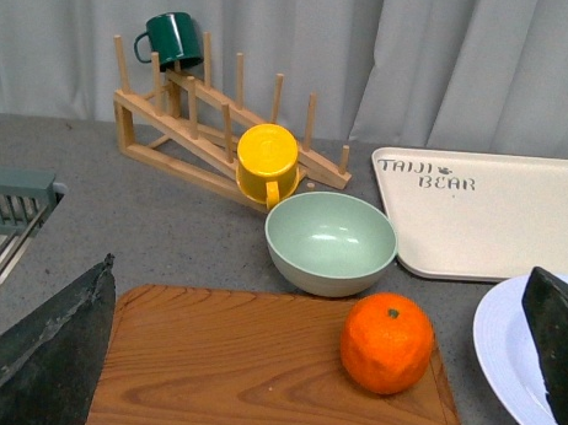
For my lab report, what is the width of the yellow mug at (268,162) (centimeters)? 6.8 cm.
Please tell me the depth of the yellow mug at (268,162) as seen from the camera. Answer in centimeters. 53.3 cm.
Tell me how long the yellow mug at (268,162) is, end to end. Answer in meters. 0.096 m.
